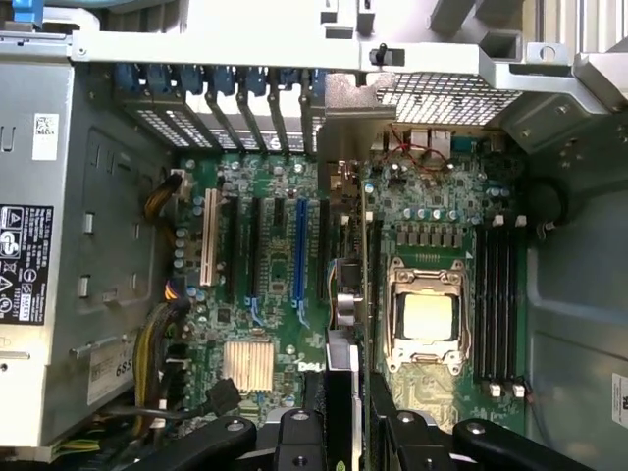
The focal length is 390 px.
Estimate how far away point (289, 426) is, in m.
0.094
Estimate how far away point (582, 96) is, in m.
0.222
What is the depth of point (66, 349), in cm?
21.6
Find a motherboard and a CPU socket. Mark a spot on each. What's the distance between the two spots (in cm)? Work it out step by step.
Motherboard: pixel (251, 274), depth ≈ 34.9 cm
CPU socket: pixel (426, 326), depth ≈ 34.0 cm
Gap in the image plane ≈ 16.2 cm
Depth gap = 34.9 − 34.0 = 0.9 cm
Distance = √(gap in the image plane² + depth gap²) = √(16.2² + 0.9²) = 16.2 cm
